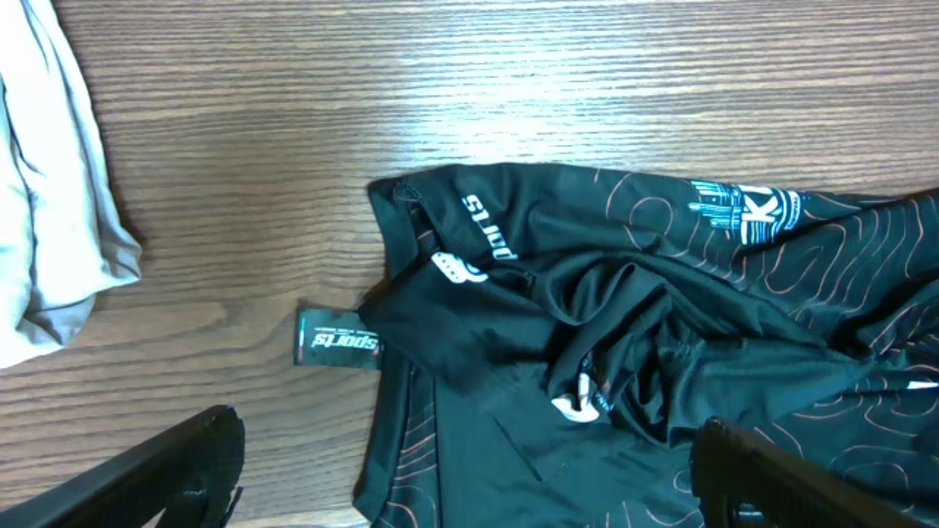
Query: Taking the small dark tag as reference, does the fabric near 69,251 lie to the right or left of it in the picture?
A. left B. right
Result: A
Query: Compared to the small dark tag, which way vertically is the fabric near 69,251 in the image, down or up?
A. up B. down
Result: A
